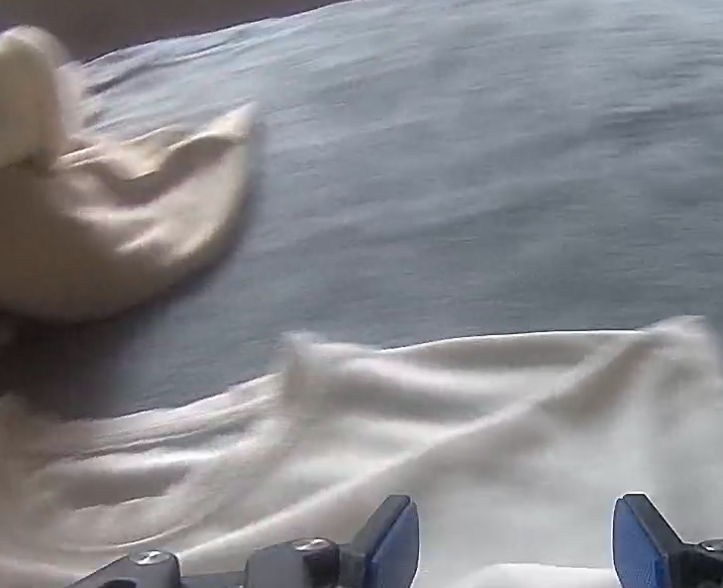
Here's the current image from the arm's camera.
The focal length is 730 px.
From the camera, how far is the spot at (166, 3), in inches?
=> I'd estimate 56 in.
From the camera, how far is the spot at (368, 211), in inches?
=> I'd estimate 17 in.
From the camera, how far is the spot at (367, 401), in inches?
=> I'd estimate 12 in.
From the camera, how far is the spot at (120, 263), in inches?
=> I'd estimate 16 in.
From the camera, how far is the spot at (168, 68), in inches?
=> I'd estimate 30 in.
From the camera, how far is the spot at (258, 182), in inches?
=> I'd estimate 19 in.
